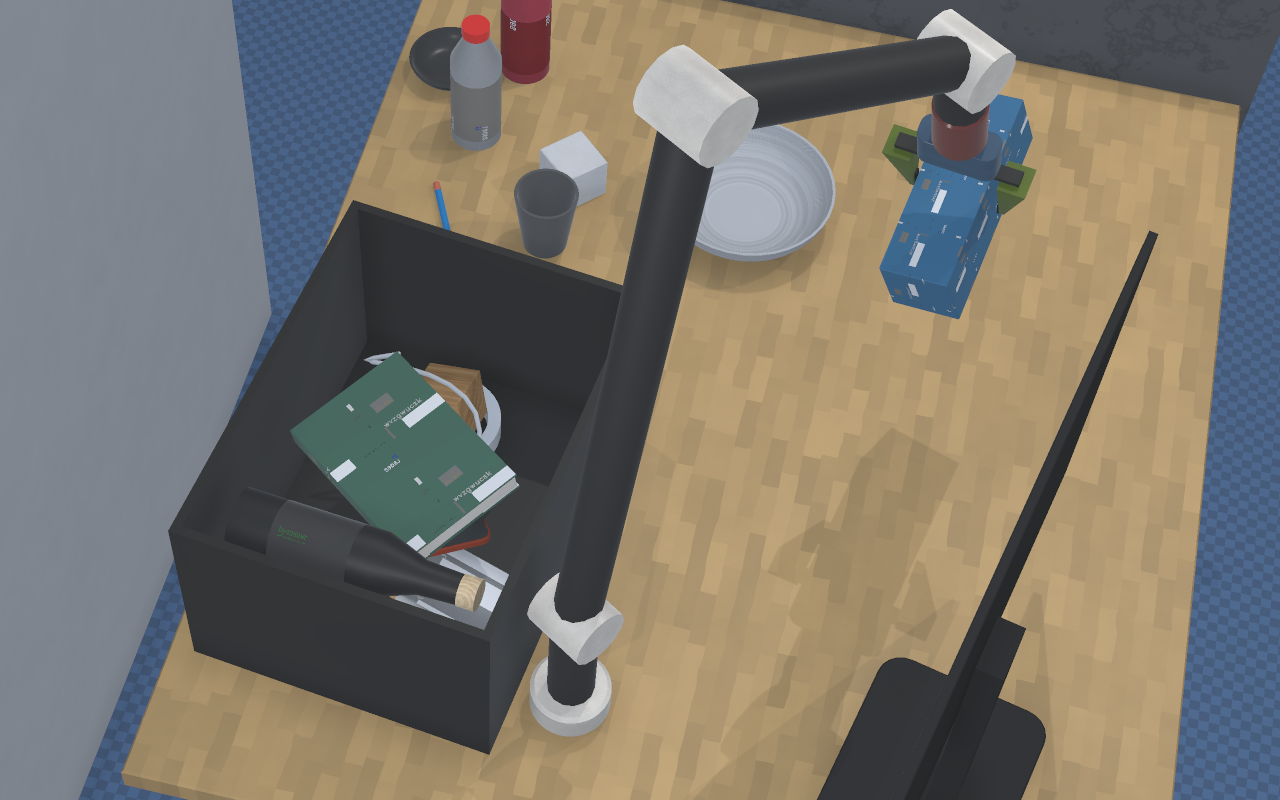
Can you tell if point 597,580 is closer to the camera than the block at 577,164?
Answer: yes
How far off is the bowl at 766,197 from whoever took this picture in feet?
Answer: 8.3
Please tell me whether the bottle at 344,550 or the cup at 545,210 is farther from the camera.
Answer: cup
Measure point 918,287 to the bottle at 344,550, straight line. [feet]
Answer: 1.8
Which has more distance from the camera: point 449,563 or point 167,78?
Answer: point 167,78
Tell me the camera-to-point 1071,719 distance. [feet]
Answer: 7.2
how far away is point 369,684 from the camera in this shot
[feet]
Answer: 6.9
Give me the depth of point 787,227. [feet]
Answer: 8.2
